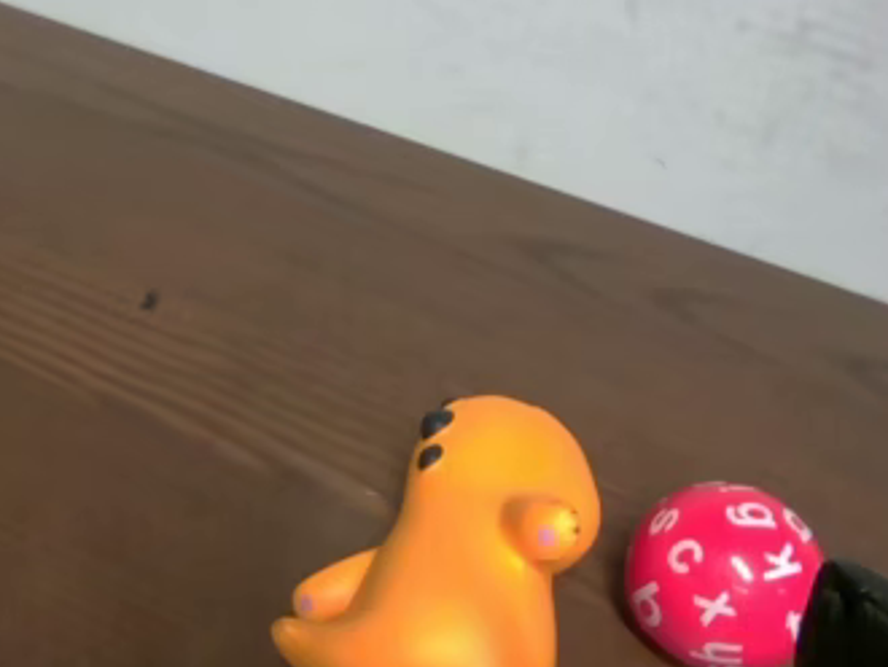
If I want a cropped picture showing the orange toy without the ball, should I cut from the right or left side?
=> Right.
If a laser dot intended for the orange toy fell on the ball, would the dot be off to the left or right of where it should be?
=> Right.
